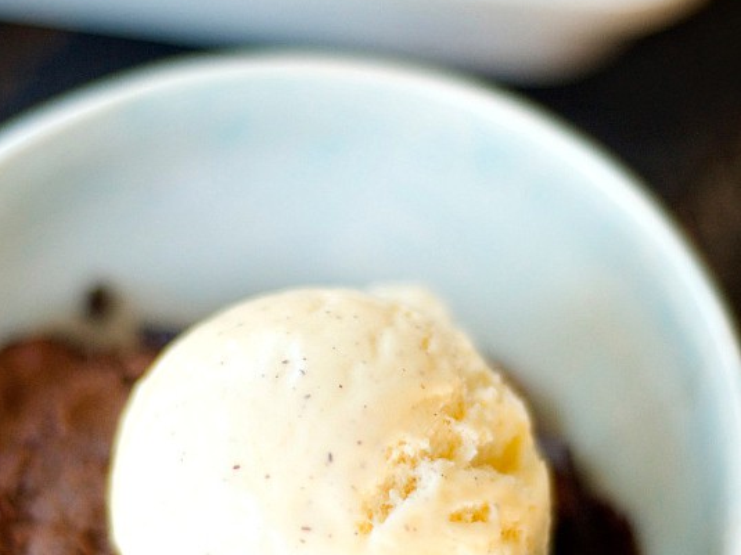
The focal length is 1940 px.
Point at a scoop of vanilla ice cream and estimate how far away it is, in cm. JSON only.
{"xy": [324, 492], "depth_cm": 21.3}
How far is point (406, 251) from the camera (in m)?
0.276
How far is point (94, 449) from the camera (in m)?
0.250
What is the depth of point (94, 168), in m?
0.268
